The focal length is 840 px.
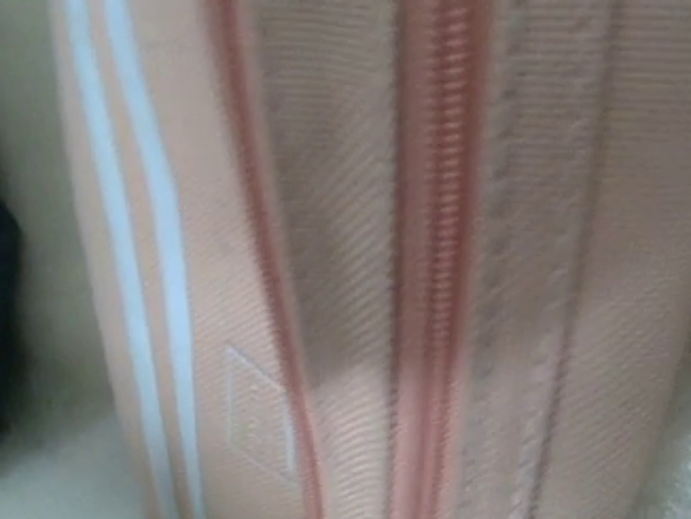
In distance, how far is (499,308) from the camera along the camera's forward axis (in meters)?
0.087

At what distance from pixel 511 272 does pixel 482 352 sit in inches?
0.41

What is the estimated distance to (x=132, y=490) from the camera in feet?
0.771

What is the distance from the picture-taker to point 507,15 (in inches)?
2.84

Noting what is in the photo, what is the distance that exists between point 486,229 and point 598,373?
24mm

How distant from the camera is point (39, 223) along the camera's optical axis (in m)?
0.206

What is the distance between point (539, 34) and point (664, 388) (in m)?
0.048

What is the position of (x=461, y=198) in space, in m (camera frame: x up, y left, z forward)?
(0.006, -0.011, 0.081)

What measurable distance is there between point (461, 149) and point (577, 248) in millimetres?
16

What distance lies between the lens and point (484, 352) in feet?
0.294

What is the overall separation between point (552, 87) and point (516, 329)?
0.087ft

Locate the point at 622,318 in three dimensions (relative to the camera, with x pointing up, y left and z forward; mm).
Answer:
(-6, -30, 89)

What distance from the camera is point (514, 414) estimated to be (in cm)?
9.4

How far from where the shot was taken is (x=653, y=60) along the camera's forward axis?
0.244 feet

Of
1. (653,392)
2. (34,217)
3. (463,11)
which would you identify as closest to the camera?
(463,11)

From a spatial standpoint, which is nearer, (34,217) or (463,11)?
(463,11)

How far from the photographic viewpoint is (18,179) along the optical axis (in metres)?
0.204

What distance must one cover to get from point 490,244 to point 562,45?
0.021 metres

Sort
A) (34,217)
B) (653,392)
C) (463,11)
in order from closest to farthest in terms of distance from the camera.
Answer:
(463,11)
(653,392)
(34,217)

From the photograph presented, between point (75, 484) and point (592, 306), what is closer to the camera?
point (592, 306)

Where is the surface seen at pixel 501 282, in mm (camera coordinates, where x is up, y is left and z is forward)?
(-2, -16, 85)

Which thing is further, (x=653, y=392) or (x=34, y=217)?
(x=34, y=217)

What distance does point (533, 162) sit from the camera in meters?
0.078
